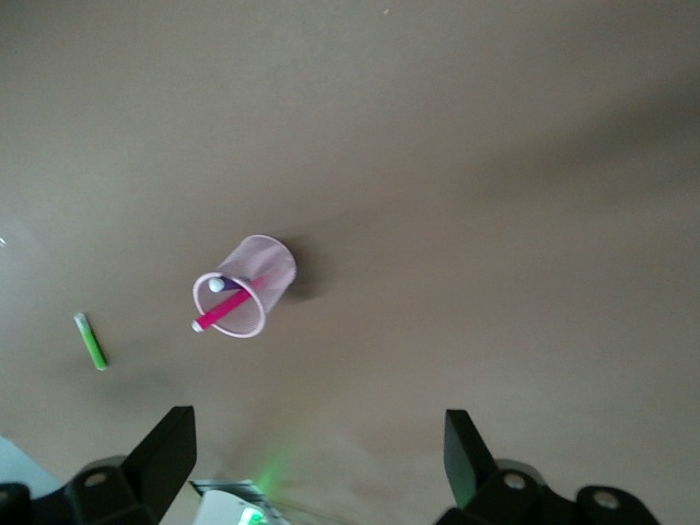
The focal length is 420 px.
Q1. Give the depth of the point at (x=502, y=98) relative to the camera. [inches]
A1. It's 14.7 inches away.

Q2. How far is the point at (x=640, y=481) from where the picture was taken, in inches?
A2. Roughly 22.0 inches.

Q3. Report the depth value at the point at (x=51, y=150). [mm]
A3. 558 millimetres.

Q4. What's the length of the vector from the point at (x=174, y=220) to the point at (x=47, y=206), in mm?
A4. It comes to 223 millimetres.

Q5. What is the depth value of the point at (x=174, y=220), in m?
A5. I'd estimate 0.559 metres.

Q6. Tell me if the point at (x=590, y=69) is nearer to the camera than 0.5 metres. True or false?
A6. True.

